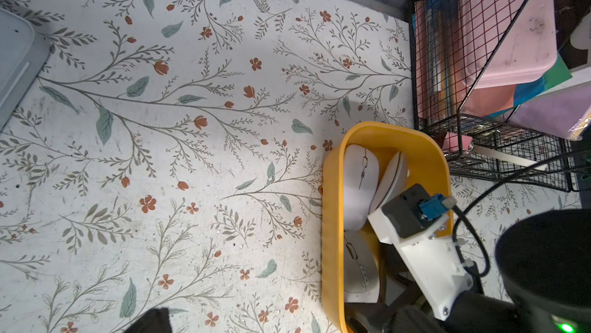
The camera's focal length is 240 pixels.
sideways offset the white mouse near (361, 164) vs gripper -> Right: 4.1 inches.
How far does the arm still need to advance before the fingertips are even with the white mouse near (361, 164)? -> 8.5 inches.
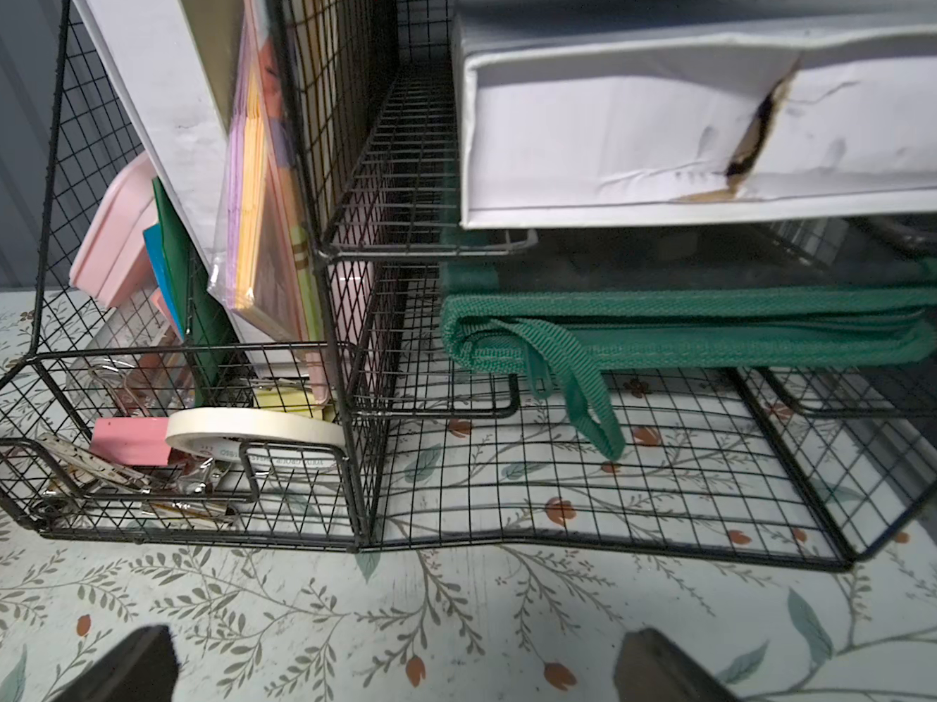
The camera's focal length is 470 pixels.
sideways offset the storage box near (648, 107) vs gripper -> Right: 2.6 inches.
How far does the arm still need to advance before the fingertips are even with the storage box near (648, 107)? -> 3.2 inches.
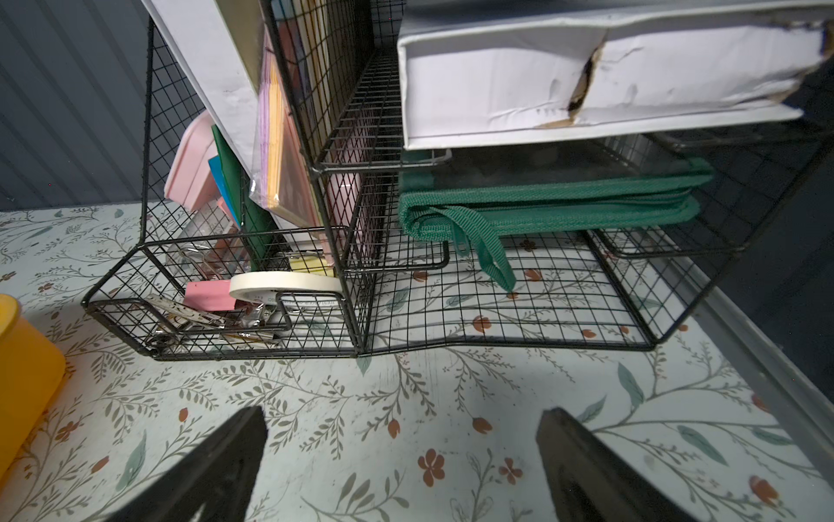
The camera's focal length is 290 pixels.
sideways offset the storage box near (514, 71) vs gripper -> Right: 1.8 inches.
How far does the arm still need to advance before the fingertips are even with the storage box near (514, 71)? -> 3.2 inches.
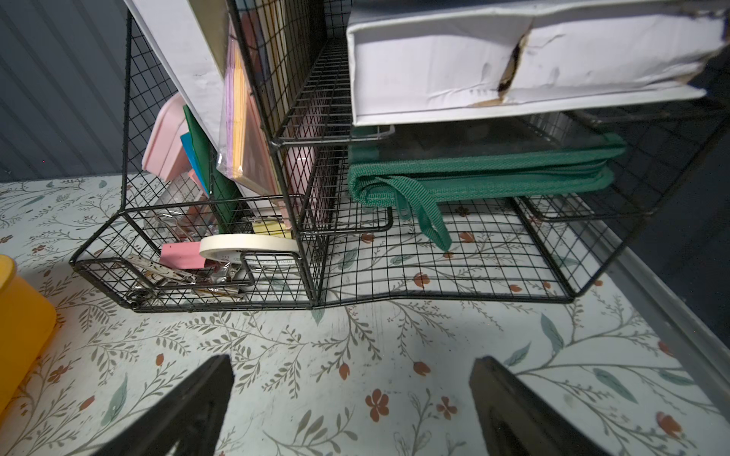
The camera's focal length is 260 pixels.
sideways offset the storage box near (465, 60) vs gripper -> Right: 2.1 inches.
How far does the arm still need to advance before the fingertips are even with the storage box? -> 3.2 inches.
